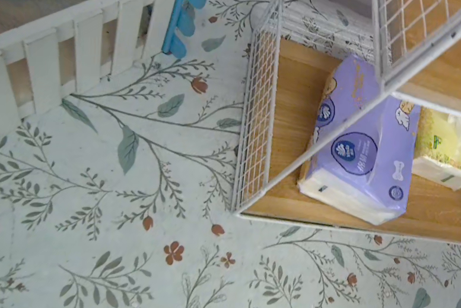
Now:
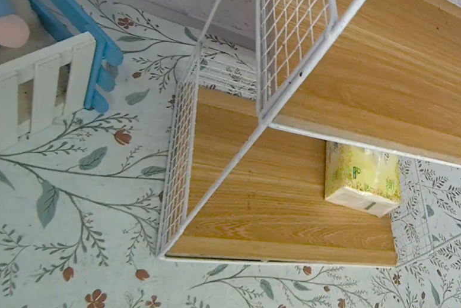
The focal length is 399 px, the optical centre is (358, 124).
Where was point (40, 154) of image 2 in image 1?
[120, 97]
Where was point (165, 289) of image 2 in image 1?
[240, 246]
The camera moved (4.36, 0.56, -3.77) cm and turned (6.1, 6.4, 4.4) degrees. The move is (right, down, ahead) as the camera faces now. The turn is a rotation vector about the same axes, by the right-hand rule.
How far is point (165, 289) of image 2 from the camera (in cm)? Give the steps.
Same point in image 1: (240, 246)
Lens distortion: small, but non-square pixels can throw off triangulation
Depth: about 36.8 cm
